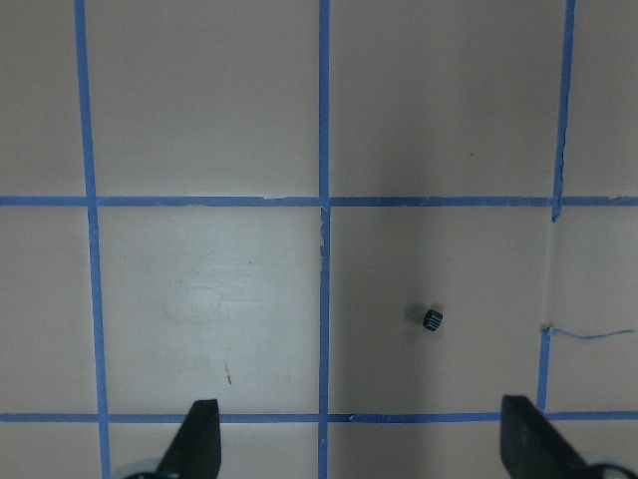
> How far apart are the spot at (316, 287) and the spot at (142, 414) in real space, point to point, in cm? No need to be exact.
24 cm
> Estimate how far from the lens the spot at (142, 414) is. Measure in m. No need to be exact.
0.51 m
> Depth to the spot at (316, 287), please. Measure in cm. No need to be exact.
49 cm
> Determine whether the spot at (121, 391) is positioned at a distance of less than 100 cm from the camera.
yes
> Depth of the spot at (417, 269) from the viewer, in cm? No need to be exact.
49 cm
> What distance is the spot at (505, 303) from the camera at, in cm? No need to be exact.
50 cm
